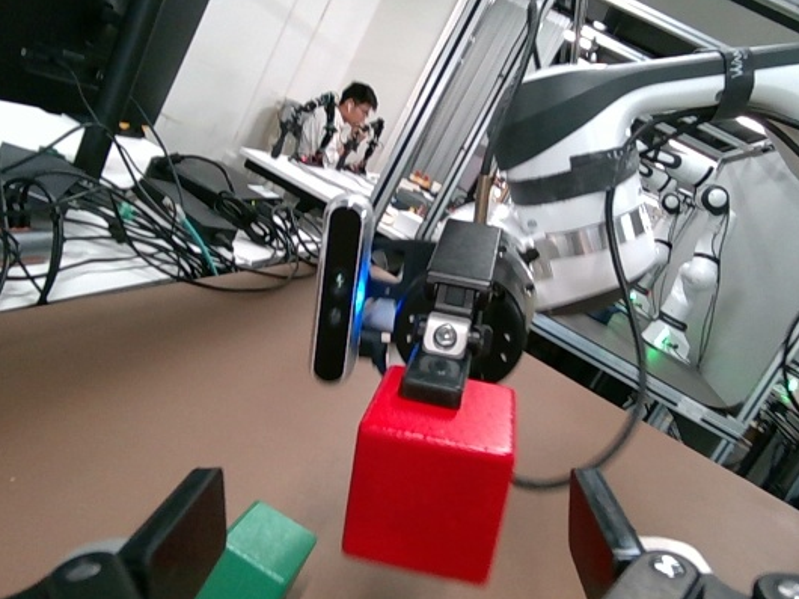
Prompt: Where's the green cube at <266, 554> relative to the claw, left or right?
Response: Left.

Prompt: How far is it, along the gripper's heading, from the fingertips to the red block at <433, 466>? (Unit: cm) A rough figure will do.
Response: 8 centimeters.

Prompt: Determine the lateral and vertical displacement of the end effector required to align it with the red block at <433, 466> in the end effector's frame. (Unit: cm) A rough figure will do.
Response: 1 centimeter right, then 3 centimeters down.

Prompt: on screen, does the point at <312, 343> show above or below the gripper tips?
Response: The point at <312, 343> appears above the gripper tips in the image.

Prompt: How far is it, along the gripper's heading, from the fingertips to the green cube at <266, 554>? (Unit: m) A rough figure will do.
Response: 0.18 meters.

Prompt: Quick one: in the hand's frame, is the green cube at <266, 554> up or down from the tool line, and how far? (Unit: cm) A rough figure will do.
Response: 14 centimeters down.

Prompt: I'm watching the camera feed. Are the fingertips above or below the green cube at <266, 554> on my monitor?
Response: The fingertips appear above the green cube at <266, 554> in the 2D image.

